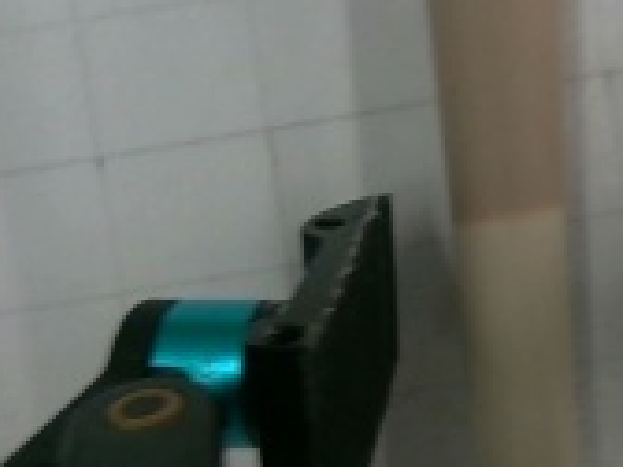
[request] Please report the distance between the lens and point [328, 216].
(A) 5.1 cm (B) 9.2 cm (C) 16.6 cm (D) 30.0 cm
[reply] B
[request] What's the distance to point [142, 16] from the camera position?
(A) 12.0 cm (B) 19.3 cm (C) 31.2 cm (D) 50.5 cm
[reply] A
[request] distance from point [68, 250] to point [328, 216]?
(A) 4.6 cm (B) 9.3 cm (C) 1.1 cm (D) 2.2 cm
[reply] A
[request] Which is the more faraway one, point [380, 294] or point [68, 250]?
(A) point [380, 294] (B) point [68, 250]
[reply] B
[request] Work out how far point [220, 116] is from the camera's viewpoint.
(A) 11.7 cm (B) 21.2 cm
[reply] A
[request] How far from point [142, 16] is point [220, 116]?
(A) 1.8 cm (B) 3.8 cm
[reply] A
